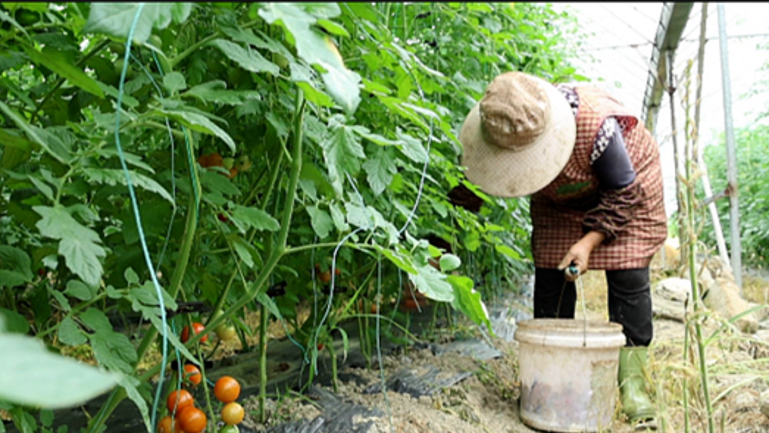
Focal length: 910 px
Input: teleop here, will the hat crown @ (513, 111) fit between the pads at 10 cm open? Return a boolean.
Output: False
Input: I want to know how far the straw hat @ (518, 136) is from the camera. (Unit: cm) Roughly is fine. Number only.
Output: 258
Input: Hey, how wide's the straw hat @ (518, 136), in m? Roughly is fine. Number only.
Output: 0.36
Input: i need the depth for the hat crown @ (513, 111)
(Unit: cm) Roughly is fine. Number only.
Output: 253
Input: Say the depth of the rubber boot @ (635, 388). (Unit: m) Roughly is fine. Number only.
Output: 2.76
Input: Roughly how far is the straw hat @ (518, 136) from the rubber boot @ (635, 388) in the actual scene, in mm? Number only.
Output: 854
